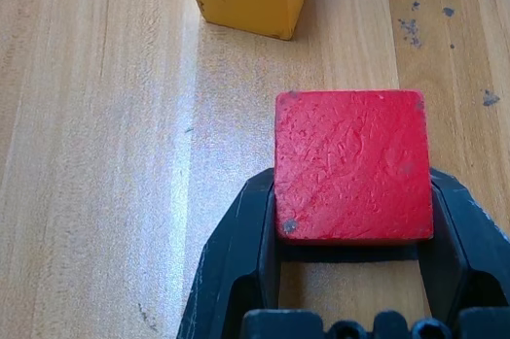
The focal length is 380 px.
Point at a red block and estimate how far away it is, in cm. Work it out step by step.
Location: (352, 166)
Edges: (274, 169), (429, 167)
Size in pixels = √((429 - 274)² + (169 - 167)²) = 155 px
True size ≈ 4.2 cm
Depth = focal length × true size / size in pixels = 380 × 4.2 / 155 = 10.3 cm
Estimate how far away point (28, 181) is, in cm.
14.1
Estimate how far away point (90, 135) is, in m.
0.147
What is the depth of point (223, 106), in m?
0.152
